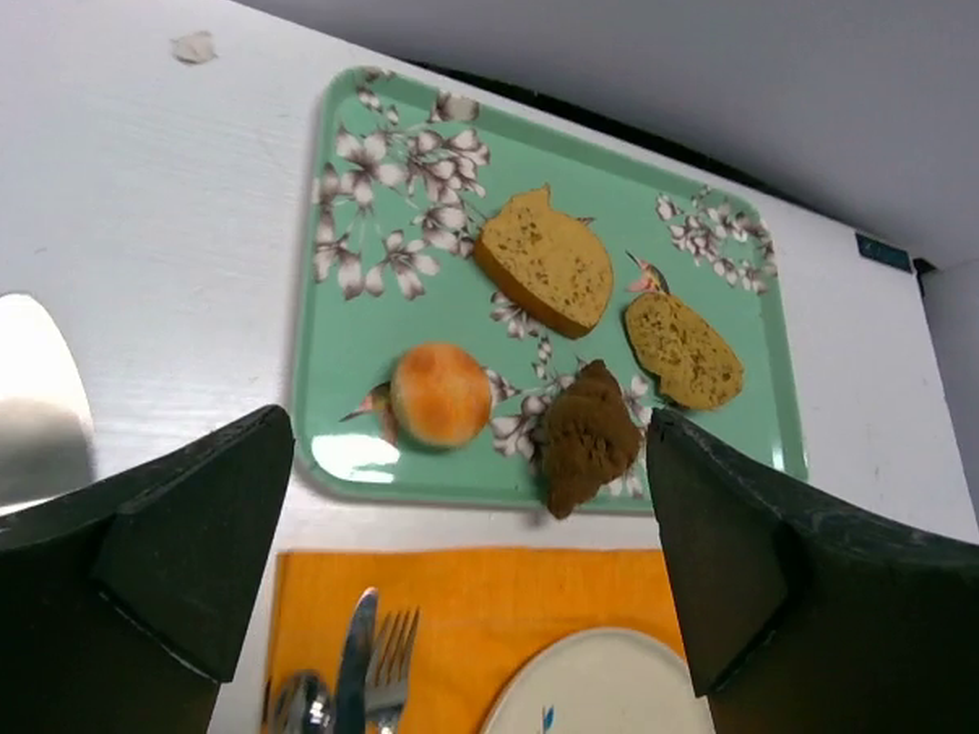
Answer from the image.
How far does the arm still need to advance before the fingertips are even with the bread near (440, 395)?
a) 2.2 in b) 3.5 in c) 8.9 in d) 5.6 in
d
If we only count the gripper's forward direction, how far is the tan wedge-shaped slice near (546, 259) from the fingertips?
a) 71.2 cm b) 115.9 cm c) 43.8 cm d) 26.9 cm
d
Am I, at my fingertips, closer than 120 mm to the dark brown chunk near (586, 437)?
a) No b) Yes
a
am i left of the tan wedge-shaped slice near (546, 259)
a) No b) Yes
b
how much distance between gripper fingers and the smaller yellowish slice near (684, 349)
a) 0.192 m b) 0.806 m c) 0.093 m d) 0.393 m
d
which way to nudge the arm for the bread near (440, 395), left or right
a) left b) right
a
